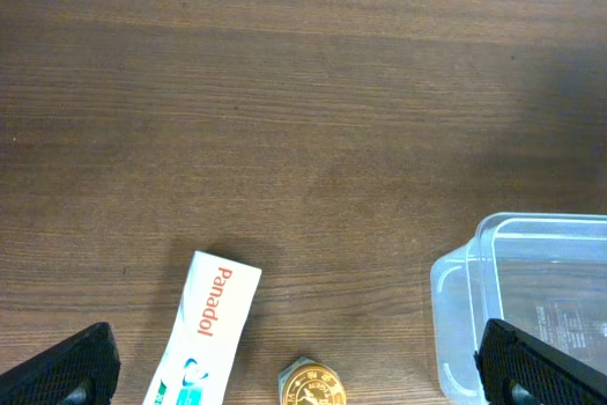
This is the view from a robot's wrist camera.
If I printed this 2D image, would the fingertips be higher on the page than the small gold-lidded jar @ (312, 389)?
Yep.

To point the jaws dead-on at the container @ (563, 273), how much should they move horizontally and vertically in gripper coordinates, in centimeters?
Aligning the claw with the container @ (563, 273) in the gripper's frame takes 22.8 cm to the right and 12.1 cm down.

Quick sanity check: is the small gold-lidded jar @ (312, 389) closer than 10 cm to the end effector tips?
nope

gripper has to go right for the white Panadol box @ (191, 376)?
nope

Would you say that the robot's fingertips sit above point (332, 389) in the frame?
Yep.

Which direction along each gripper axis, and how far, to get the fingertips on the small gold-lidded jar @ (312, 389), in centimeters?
Move the gripper 0.7 cm to the right, 12.7 cm down and 8.6 cm forward.

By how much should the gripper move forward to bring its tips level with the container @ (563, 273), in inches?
7.7 in more.

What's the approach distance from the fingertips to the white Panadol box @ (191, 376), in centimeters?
About 9.9 cm, forward only.

